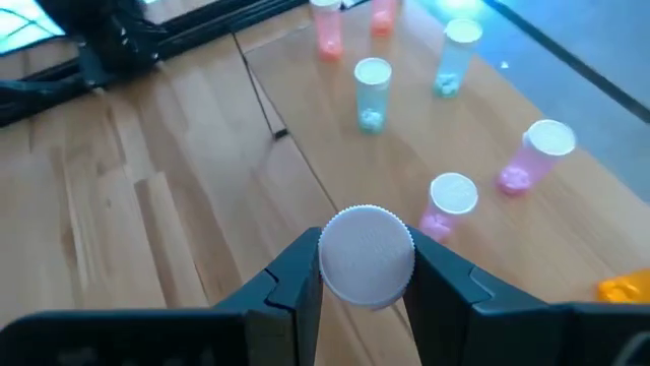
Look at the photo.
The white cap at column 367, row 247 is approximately 2.6 cm in width.
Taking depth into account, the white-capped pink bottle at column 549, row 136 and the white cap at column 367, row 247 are 17.4 cm apart.
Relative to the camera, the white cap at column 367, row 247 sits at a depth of 8.7 cm.
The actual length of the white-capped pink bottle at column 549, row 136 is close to 6.5 cm.
